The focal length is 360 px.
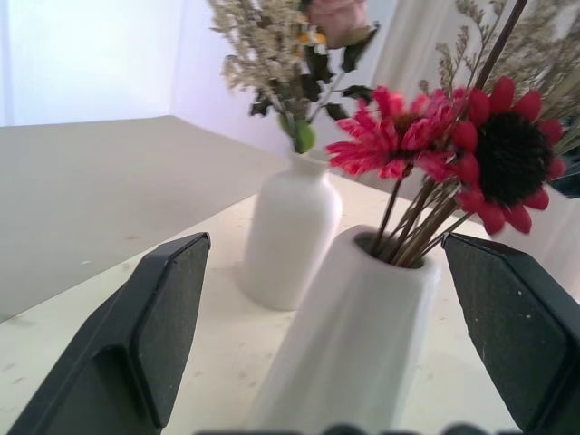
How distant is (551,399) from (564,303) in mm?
17

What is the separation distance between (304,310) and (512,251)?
0.103 metres

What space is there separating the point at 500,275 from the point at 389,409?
4.29 inches

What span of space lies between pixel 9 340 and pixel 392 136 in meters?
0.270

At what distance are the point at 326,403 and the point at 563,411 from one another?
104 mm

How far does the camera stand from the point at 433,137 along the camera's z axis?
0.112 meters

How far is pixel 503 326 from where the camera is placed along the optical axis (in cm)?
7.6

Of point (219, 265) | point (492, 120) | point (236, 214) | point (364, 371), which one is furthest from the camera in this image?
point (236, 214)

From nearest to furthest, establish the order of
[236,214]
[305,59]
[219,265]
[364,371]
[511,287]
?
[511,287] < [364,371] < [305,59] < [219,265] < [236,214]

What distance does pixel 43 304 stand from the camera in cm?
26.6

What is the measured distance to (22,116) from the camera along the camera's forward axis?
590mm

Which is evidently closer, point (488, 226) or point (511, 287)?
point (511, 287)

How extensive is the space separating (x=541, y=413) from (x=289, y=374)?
11.1 centimetres

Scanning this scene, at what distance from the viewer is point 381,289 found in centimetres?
13.7

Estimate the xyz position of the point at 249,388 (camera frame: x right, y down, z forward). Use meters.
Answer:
(-0.028, 0.116, 0.244)

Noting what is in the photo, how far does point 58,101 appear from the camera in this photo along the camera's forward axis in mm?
637

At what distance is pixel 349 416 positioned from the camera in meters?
0.152

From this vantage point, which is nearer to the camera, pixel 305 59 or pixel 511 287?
pixel 511 287

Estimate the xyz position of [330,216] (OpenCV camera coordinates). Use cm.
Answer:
(3.4, -0.3, 30.9)

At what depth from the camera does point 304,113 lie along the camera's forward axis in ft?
0.910

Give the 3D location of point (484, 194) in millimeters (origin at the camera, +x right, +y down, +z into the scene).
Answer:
(59, -8, 107)

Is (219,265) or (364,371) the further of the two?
(219,265)

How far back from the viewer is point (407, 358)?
0.150 m
